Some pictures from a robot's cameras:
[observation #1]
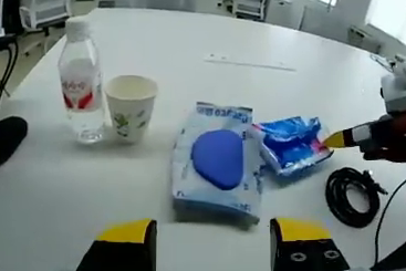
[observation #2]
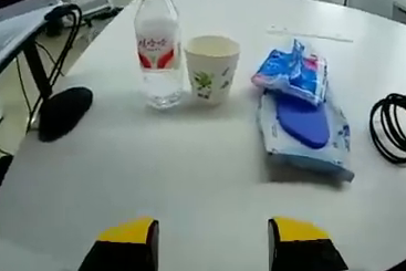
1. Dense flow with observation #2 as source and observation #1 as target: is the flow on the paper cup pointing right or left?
Left
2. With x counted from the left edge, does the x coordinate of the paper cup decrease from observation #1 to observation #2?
No
